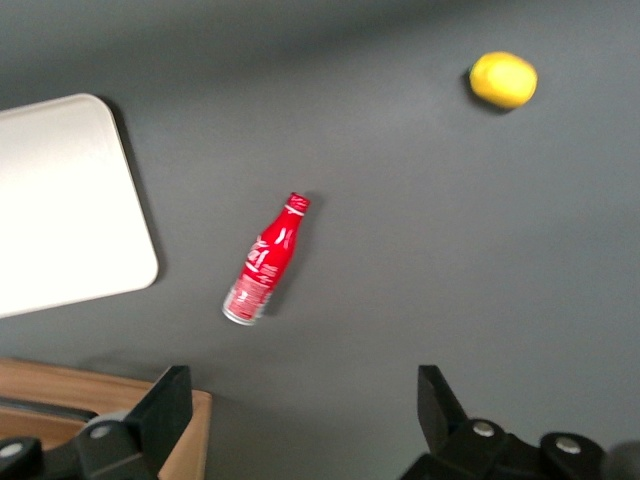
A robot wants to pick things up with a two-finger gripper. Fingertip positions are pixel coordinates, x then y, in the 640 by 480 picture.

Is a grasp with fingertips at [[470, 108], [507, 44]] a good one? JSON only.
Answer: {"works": true}

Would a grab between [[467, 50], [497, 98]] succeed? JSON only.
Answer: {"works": false, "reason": "finger_hits_object"}

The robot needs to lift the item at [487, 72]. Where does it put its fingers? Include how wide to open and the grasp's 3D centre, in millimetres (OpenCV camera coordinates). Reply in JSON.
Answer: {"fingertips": [[487, 113], [504, 48]], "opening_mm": 79, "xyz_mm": [213, -198, 475]}

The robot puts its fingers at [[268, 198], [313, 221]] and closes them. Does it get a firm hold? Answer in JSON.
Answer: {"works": false, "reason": "off_balance"}

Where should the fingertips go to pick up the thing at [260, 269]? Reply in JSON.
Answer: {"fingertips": [[244, 245], [293, 270]]}

